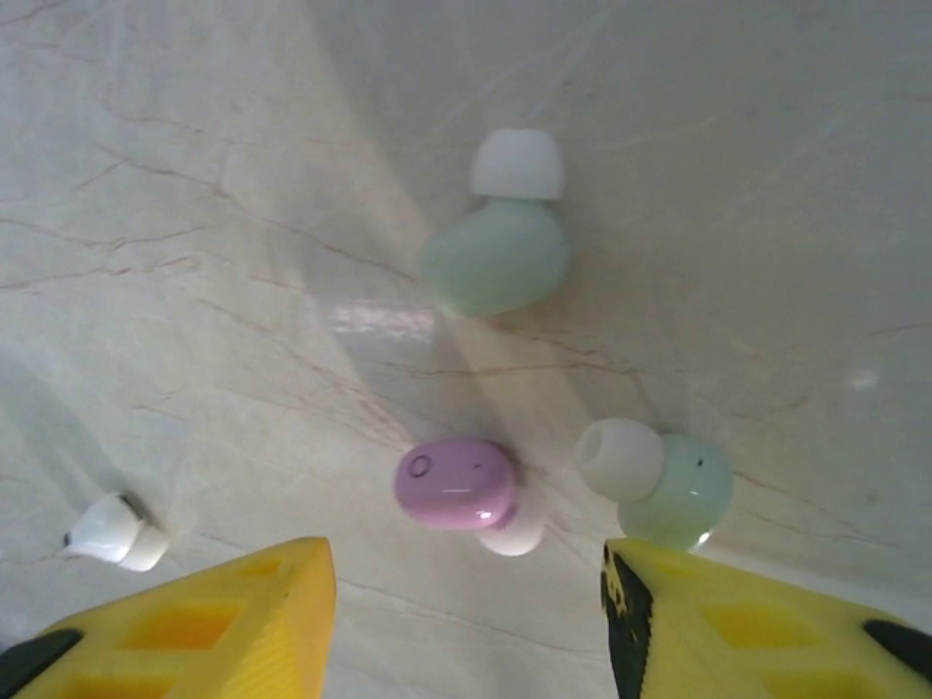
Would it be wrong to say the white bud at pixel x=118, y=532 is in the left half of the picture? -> no
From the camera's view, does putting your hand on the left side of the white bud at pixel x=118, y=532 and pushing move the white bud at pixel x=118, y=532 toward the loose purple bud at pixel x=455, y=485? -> yes
